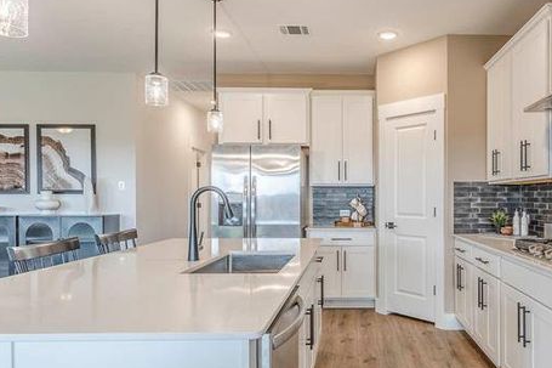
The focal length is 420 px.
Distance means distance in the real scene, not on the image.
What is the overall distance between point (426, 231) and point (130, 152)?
3.90 metres

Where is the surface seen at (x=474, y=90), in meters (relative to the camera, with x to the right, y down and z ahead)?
(1.90, -0.89, 3.71)

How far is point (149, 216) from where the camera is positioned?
20.5 ft

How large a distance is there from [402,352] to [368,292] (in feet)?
4.30

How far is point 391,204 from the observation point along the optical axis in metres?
4.25

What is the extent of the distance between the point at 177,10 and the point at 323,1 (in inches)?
48.7

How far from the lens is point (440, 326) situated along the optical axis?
11.9 ft

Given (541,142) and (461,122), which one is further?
(461,122)

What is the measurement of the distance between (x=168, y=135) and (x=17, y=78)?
1.87 metres

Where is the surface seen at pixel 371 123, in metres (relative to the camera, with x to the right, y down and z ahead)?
(1.15, -0.71, 4.80)

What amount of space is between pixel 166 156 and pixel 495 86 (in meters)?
4.99

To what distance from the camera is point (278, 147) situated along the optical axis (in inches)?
194

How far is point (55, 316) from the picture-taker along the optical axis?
4.35 ft

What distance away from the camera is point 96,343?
1.21 meters

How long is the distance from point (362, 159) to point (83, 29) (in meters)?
3.02

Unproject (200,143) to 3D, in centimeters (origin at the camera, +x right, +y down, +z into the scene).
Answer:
(-132, -76, 862)

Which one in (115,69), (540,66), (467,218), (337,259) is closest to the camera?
(540,66)

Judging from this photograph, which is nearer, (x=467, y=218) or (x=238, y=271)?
(x=238, y=271)

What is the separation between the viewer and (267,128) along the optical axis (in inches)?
199

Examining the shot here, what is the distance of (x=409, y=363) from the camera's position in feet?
9.59

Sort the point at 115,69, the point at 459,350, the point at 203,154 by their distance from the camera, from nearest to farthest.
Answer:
the point at 459,350 → the point at 115,69 → the point at 203,154

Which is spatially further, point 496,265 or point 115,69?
point 115,69

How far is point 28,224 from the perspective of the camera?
18.2ft
